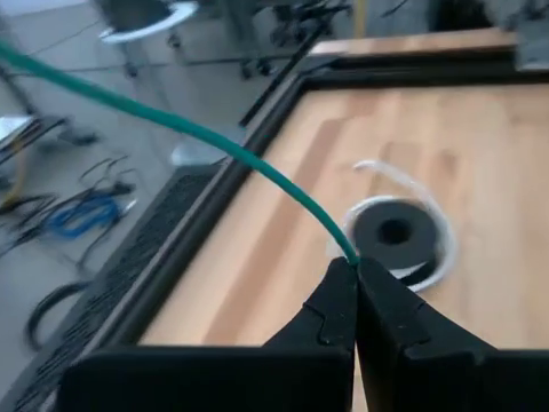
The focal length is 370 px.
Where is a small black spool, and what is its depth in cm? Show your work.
Position in the image: (394, 227)
Endpoints: (361, 212), (438, 263)
Size in the image = √((438 − 361)² + (263 − 212)²) = 92 px
True size ≈ 6.9 cm
Distance = focal length × true size ÷ size in the image = 370 × 6.9 ÷ 92 = 27.8 cm
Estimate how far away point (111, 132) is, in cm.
230.5
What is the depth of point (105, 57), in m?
3.215
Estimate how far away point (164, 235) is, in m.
0.649
